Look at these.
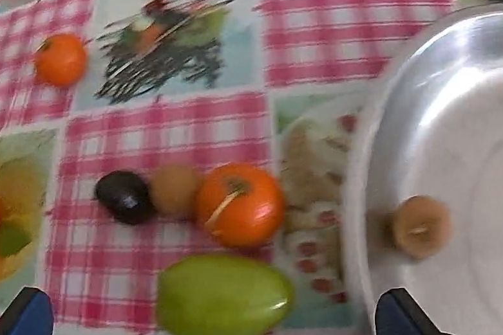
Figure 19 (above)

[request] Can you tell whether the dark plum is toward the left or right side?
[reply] Left
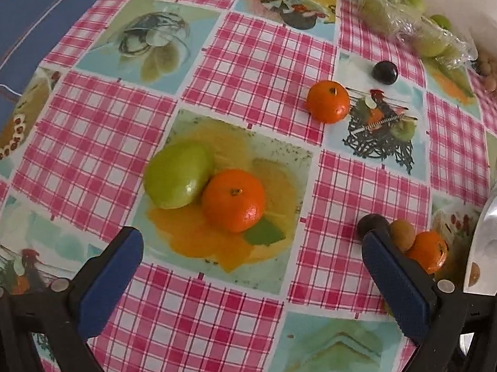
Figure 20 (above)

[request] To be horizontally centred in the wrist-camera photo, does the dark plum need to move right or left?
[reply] Left
